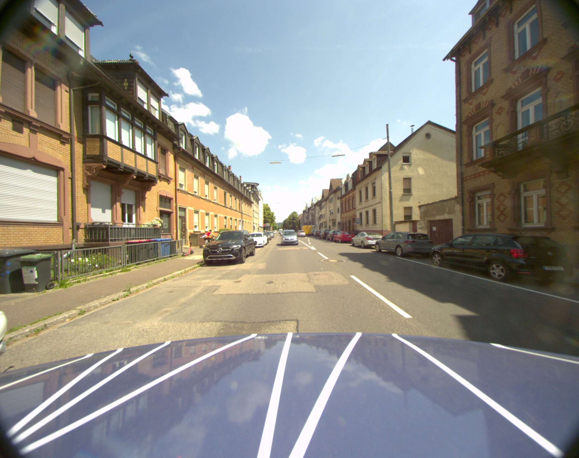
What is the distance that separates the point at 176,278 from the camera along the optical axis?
7.53 m

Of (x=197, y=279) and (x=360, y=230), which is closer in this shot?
(x=197, y=279)

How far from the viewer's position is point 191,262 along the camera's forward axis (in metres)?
10.6

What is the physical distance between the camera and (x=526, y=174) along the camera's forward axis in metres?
8.61

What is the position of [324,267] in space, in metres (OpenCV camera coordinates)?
(1.48, 1.55, 8.82)

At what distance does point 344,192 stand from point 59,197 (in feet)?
118

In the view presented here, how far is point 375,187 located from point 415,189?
161 inches

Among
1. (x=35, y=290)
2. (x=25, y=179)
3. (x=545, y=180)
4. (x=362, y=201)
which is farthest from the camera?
(x=362, y=201)

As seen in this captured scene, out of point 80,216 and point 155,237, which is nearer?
point 80,216

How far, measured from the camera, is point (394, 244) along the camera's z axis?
1189 cm

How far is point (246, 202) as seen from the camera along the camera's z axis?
3808 cm

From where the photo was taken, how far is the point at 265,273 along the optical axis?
26.7ft

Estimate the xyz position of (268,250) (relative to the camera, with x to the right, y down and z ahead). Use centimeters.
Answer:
(-181, 159, 1669)

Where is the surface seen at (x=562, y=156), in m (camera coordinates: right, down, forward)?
(9.79, -2.67, 7.32)

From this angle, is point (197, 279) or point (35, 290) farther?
point (197, 279)

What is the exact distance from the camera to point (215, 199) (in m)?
23.5

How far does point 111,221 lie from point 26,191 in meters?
3.25

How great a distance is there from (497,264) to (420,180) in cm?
1914

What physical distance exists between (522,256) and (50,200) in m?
15.6

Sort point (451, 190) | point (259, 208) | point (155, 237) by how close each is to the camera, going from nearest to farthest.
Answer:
point (155, 237)
point (451, 190)
point (259, 208)

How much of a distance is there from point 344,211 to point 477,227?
27.2m

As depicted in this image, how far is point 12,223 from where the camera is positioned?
259 inches

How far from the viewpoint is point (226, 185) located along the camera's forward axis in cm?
2665
